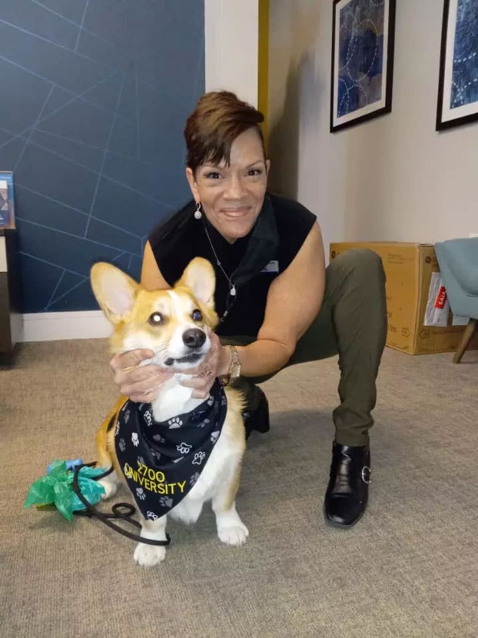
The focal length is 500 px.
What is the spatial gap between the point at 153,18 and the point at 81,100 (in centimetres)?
65

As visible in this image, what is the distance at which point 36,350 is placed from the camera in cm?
279

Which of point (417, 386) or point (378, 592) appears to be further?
point (417, 386)

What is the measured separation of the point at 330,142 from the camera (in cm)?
390

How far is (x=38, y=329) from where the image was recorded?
305 centimetres

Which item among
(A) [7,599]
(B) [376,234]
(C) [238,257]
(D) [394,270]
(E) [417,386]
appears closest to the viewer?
(A) [7,599]

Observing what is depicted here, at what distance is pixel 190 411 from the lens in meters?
1.00

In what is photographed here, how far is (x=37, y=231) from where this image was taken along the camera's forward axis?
2.98m

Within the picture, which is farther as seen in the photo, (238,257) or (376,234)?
(376,234)

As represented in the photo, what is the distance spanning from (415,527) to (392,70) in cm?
282

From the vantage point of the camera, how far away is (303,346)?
1.49 m

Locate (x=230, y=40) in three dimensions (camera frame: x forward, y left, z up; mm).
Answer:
(2982, 50, 1663)

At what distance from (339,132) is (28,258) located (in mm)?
2391

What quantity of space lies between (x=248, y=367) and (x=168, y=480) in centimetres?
30

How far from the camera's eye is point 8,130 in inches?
112

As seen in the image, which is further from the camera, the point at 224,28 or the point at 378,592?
the point at 224,28

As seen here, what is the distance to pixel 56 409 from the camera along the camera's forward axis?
187 centimetres

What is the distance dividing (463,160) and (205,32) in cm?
170

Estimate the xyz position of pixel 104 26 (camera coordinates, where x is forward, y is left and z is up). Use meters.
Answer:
(2.89, 0.78, 1.70)

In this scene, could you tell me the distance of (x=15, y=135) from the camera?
287cm

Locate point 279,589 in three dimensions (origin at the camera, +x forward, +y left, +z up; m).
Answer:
(0.95, -0.08, -0.51)

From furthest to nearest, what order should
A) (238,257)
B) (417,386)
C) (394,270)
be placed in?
(394,270), (417,386), (238,257)

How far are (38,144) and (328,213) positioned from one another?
2175 mm
